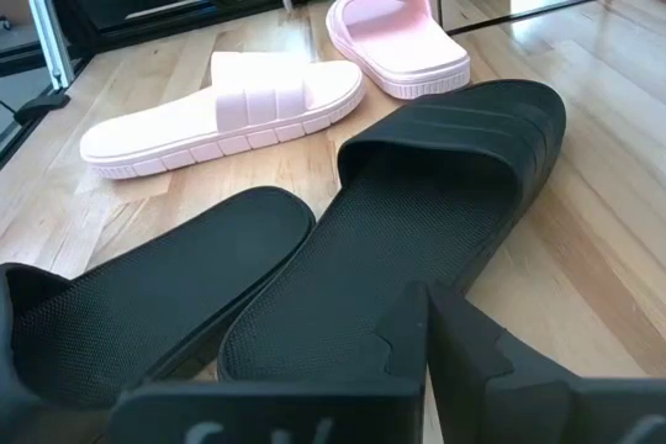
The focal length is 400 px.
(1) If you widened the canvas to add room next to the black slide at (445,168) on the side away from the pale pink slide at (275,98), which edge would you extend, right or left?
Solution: right
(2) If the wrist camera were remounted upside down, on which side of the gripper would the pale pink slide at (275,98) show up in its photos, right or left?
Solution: right
